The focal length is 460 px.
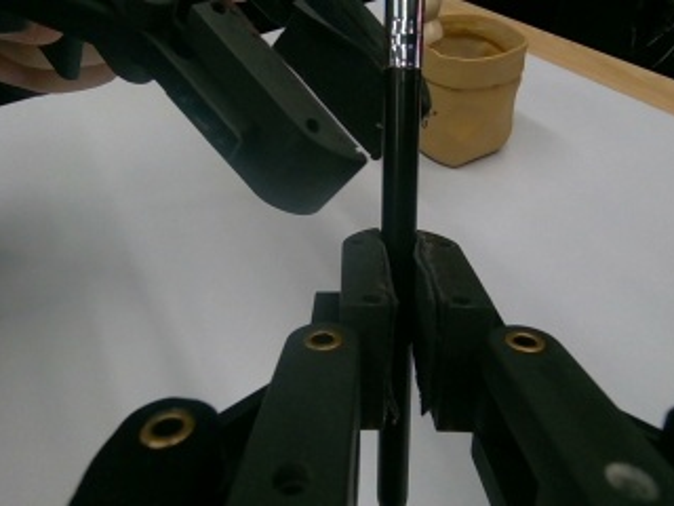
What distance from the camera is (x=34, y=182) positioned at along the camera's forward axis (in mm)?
334

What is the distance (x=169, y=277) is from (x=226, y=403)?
0.293 ft

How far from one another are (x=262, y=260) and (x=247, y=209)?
0.154ft

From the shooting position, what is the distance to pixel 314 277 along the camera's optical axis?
25.5 centimetres

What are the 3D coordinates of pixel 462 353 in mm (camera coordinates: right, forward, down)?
(22, 78, 17)

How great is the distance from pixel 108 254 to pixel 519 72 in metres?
0.27

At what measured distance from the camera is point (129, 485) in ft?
0.17

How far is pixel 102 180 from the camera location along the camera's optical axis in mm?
330

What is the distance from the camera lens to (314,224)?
0.934 ft

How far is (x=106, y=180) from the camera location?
0.33 metres

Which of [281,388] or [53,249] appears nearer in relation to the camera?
[281,388]

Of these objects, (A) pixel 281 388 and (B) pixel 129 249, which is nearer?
(A) pixel 281 388

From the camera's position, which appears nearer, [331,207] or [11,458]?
[11,458]

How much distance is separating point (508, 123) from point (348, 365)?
0.28 metres

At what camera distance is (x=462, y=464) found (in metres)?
0.18

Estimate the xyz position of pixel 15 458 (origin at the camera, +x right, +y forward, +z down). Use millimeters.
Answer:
(-136, 199, 87)

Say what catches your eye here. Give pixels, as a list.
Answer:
- brush (397, 135)

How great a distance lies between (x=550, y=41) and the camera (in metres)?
0.49
